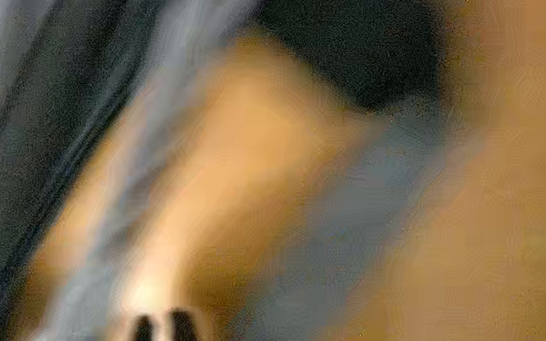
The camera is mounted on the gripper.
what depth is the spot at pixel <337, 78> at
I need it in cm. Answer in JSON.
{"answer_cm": 10.5}
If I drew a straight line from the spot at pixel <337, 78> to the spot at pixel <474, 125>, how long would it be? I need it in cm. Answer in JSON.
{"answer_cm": 2.9}
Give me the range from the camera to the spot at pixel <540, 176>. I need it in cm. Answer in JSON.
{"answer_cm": 10.8}
